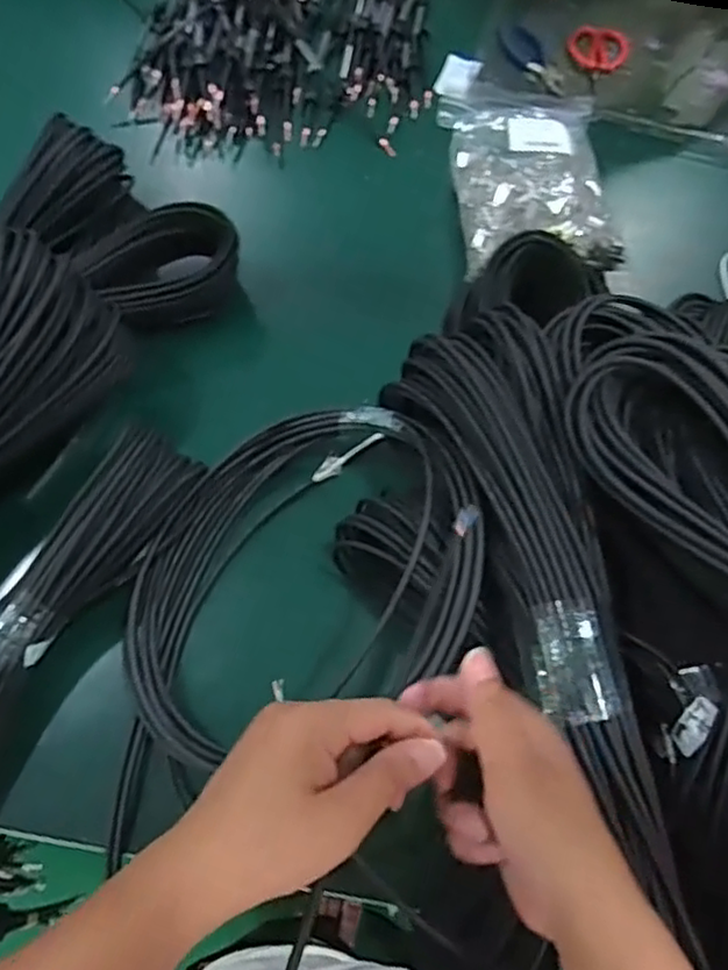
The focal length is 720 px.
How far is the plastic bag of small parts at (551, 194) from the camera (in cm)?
81.7
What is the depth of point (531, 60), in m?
0.93
